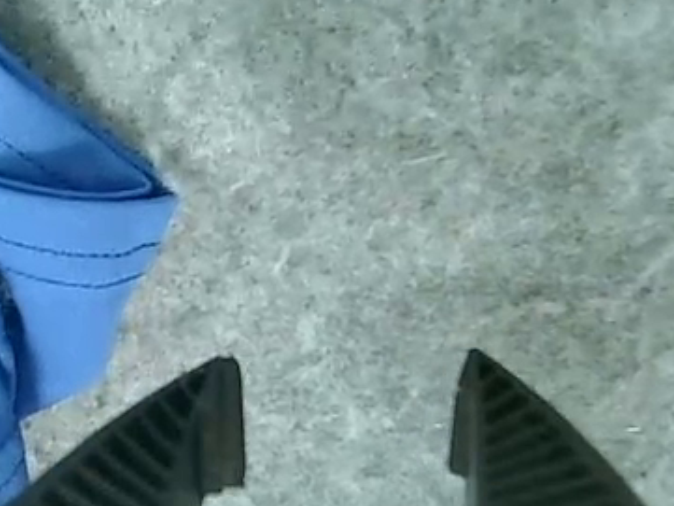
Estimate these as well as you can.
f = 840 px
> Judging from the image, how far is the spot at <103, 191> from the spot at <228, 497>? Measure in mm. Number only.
89
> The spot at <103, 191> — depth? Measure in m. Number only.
0.164
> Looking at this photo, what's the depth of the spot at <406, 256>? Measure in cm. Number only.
18.3
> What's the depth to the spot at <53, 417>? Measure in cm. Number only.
19.7
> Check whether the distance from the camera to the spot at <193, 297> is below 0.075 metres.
No
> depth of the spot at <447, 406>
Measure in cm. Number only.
20.2
